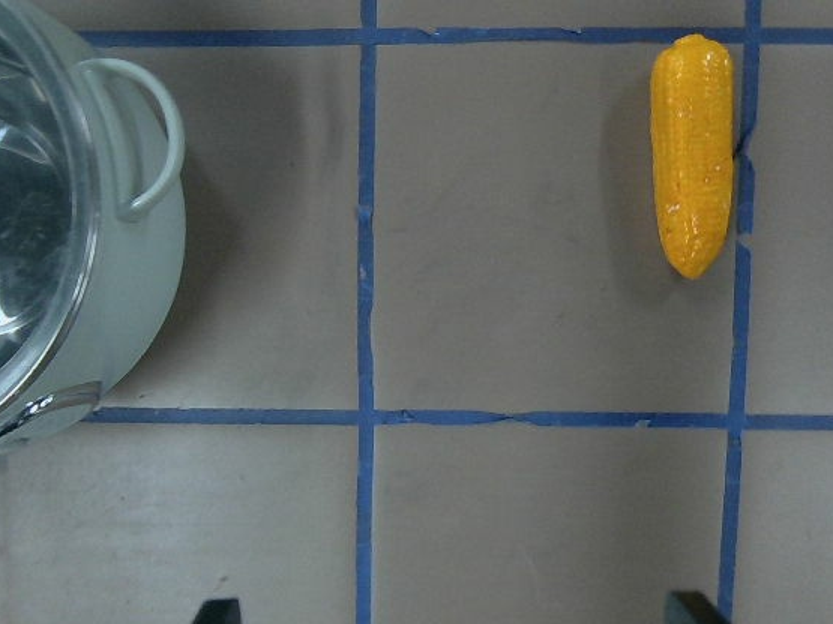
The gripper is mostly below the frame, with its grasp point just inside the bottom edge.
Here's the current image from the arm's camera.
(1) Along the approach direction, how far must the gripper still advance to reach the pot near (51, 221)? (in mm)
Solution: The pot near (51, 221): 253 mm.
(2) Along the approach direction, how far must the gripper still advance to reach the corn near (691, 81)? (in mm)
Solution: The corn near (691, 81): 244 mm.
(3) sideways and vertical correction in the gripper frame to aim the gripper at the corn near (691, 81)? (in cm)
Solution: Go 15.1 cm right and 19.2 cm up.
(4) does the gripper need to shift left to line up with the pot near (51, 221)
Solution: yep
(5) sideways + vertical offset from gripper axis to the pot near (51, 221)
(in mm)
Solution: You'd move 212 mm left and 116 mm up.
